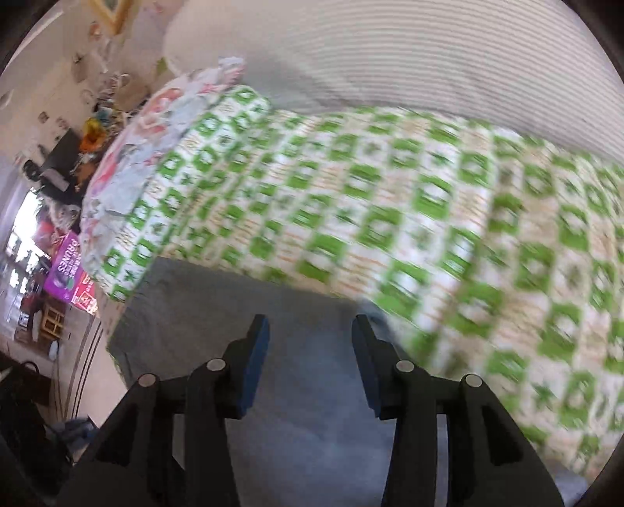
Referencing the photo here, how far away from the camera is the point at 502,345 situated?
119 millimetres

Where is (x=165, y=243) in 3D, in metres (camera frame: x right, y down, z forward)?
(-0.238, -0.022, 0.348)

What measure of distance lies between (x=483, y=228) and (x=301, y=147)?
0.239 metres

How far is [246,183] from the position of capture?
1.039 ft

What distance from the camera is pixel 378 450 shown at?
0.107 metres

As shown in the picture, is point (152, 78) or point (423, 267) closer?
point (423, 267)

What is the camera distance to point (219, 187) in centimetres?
34.7

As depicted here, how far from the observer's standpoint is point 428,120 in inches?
8.81

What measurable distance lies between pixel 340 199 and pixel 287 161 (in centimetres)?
10.8

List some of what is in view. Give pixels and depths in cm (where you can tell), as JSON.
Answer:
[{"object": "grey pants", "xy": [242, 312]}, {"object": "patterned cover", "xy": [429, 218], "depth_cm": 19.0}, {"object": "floral pillow", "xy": [156, 129], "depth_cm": 27.8}, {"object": "white ribbed headboard", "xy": [410, 59]}, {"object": "purple package", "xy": [66, 265]}]

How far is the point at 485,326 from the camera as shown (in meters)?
0.134

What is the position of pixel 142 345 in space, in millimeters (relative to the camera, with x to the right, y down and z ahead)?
(-204, 109, 229)

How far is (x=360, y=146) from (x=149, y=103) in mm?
348

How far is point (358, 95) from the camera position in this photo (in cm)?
31.9

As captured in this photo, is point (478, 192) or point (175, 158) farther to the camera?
point (175, 158)

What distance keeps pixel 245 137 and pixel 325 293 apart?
0.325 meters

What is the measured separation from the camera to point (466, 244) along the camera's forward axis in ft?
0.556

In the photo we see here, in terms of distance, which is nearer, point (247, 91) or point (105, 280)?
point (105, 280)
